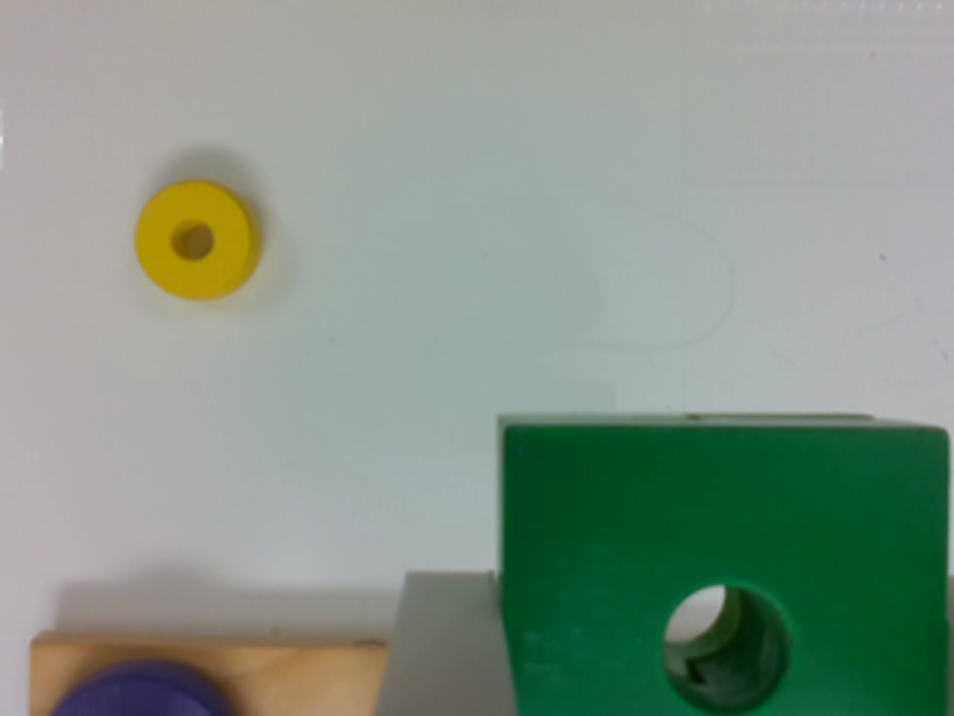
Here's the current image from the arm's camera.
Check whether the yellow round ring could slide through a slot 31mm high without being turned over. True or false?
true

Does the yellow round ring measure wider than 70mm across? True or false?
false

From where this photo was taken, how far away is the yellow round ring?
roughly 374mm

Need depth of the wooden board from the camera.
roughly 359mm

